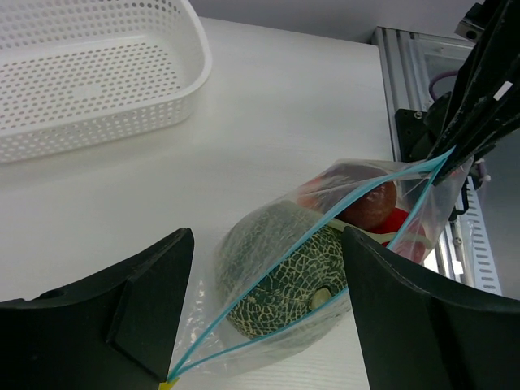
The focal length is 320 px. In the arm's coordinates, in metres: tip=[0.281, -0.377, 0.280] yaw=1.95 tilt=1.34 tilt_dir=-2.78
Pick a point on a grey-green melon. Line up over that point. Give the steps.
Grey-green melon: pixel (309, 276)
Spot straight below the gripper: (257, 266)
Offset right in the image ≈ 0.040 m
Offset up in the image ≈ 0.002 m
Image right, in the arm's axes = (cos(yaw), sin(yaw)) = (cos(1.95), sin(1.95)) = (-0.370, 0.929)
Image up, in the arm's axes = (-sin(yaw), cos(yaw)) = (-0.929, -0.370)
Move = offset right * image right + offset up * image up = 0.040 * (-0.370, 0.929) + 0.002 * (-0.929, -0.370) = (-0.017, 0.036) m
Goal = tip + move = (0.281, -0.377) + (-0.017, 0.036) = (0.264, -0.341) m
Length of the move = sqrt((-0.017)^2 + 0.036^2) = 0.040 m
Lined up before moving (within 0.02 m)? 0.040 >= 0.02, so no
